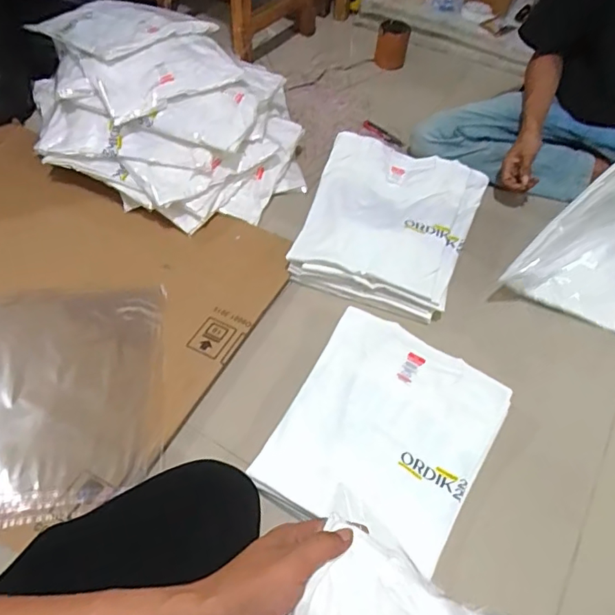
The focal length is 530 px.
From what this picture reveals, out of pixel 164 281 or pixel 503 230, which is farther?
pixel 503 230

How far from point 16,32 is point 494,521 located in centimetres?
132.7

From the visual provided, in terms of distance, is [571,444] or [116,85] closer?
[571,444]

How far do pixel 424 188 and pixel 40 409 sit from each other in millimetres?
782

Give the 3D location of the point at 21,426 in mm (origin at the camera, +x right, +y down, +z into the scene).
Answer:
(-432, 179, 797)

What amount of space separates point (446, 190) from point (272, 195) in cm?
35.5

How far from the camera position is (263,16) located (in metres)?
1.34

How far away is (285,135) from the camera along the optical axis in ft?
3.67

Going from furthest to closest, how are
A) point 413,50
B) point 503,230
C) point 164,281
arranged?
point 413,50 → point 503,230 → point 164,281

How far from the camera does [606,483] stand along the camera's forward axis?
0.80 m

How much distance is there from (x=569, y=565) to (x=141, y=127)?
101.5cm

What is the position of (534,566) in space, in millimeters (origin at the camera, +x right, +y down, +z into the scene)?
(319, 364, 740)

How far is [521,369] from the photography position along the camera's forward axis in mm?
915

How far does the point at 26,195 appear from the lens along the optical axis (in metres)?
1.07

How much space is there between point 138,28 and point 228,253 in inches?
19.10

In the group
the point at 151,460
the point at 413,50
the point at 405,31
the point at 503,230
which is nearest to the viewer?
the point at 151,460

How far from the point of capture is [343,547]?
0.42 m

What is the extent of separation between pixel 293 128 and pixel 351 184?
0.21 m

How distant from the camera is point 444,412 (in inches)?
31.71

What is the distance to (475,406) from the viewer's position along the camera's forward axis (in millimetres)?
805

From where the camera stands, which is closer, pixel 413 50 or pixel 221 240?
pixel 221 240

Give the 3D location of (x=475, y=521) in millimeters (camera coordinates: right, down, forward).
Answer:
(247, 315, 777)

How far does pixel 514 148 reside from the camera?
108.7cm
